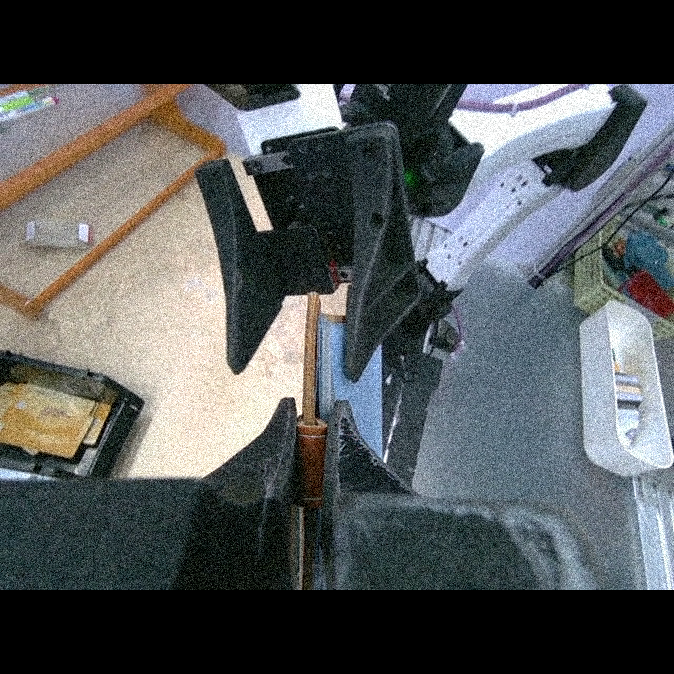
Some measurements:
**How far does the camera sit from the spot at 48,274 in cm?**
60.4 centimeters.

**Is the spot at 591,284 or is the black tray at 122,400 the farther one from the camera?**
The spot at 591,284.

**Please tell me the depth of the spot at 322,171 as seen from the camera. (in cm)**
22.3 centimeters.

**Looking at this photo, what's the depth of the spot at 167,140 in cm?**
82.1 centimeters.

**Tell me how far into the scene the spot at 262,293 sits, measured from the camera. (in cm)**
25.7 centimeters.

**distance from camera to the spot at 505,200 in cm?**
52.5 centimeters.

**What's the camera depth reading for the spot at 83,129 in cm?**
57.8 centimeters.

